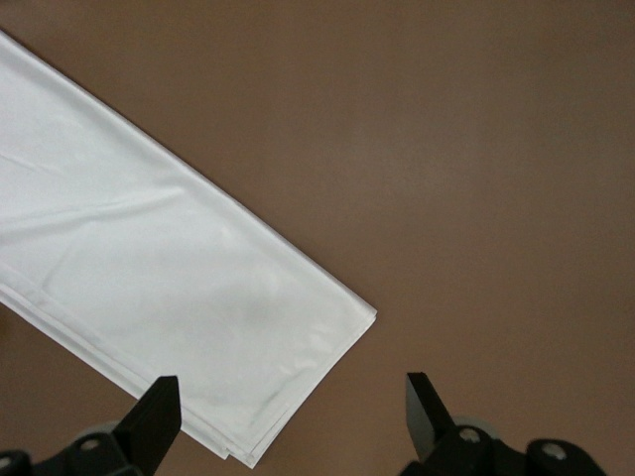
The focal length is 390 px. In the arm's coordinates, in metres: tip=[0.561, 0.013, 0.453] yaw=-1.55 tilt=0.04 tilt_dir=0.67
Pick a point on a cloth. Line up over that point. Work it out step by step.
Cloth: at (291, 389)
Going straight down, the gripper lands at: (317, 258)
Gap right in the picture ≈ -0.041 m
Gap up in the picture ≈ -0.194 m
Picture right, in the arm's axes = (cos(yaw), sin(yaw)) = (cos(-1.55), sin(-1.55)) = (0.021, -1.000)
Picture up, in the arm's axes = (-sin(yaw), cos(yaw)) = (1.000, 0.021)
Move = gap right * picture right + gap up * picture up = -0.041 * (0.021, -1.000) + (-0.194) * (1.000, 0.021) = (-0.195, 0.037) m
New position = tip + move = (0.561, 0.013) + (-0.195, 0.037) = (0.366, 0.050) m
Length of the move = sqrt((-0.195)^2 + 0.037^2) = 0.198 m
Lined up to begin with (within 0.02 m)? 0.198 >= 0.02, so no
